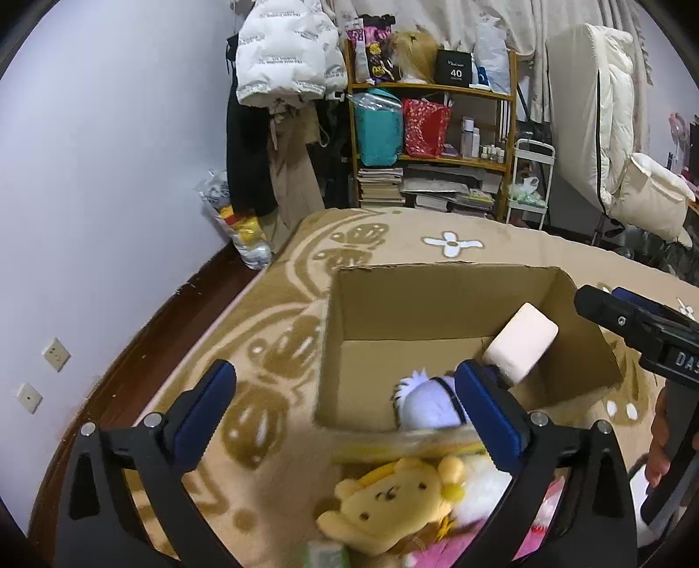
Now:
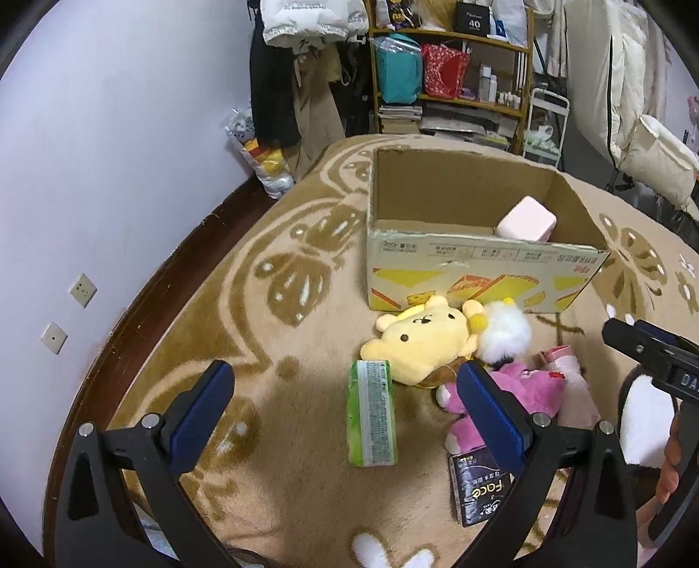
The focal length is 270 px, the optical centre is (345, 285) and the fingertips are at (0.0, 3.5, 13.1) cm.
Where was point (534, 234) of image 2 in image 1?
[532, 358]
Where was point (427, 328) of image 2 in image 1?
[392, 505]
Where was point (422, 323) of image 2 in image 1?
[386, 500]
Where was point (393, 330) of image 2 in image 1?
[353, 505]
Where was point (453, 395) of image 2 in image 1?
[418, 562]
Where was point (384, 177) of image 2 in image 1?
[348, 300]
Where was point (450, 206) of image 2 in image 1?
[431, 323]
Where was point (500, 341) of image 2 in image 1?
[479, 505]
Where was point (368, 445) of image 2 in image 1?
out of view
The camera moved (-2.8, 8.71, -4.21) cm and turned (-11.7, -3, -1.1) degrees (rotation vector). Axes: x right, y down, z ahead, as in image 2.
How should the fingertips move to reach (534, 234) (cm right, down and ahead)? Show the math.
In image 1: (532, 358)
Lens distortion: too large to triangulate
Depth by eye ≈ 25.0 cm
Right of the camera ≈ 21.5 cm
Down from the camera ≈ -5.8 cm
From the fingertips = (right, down, depth) - fingertips = (21.5, -5.8, 25.0) - (0.0, 3.5, 13.1) = (21.5, -9.3, 11.9) cm
Would closing now pinch that exact spot? no
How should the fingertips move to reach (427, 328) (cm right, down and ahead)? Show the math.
In image 1: (392, 505)
Lens distortion: too large to triangulate
Depth by eye ≈ 20.6 cm
Right of the camera ≈ 6.5 cm
Down from the camera ≈ 3.4 cm
From the fingertips = (right, down, depth) - fingertips = (6.5, 3.4, 20.6) - (0.0, 3.5, 13.1) = (6.5, -0.1, 7.5) cm
Would closing now pinch that exact spot? no
